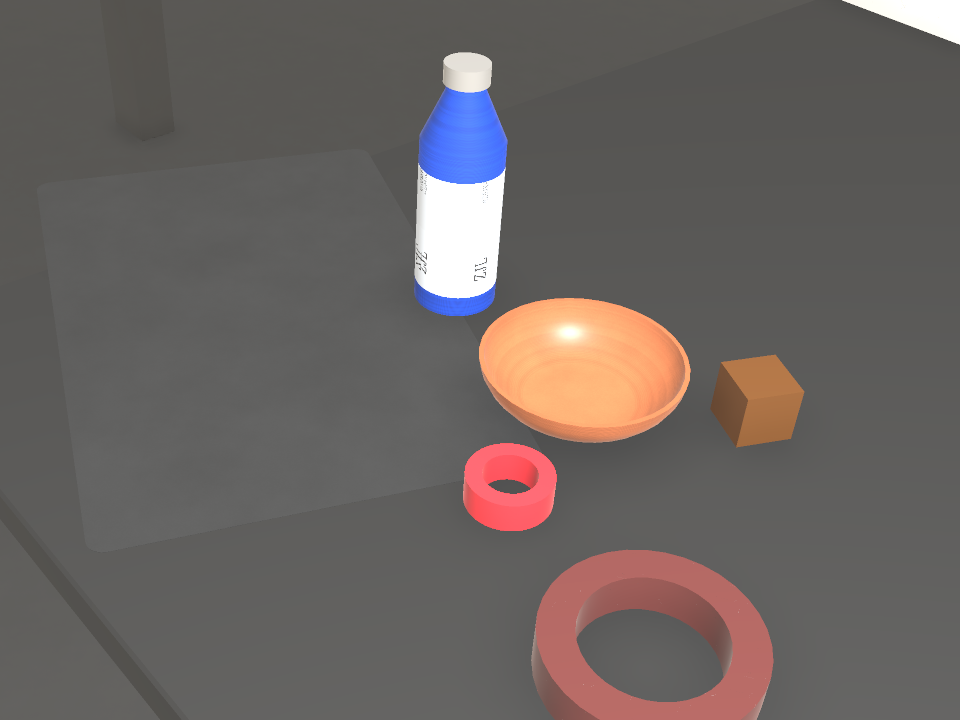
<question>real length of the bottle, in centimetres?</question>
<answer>17.7 centimeters</answer>
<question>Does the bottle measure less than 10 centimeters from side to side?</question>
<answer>yes</answer>
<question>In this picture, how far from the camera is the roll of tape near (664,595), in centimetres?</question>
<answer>61.8 centimeters</answer>
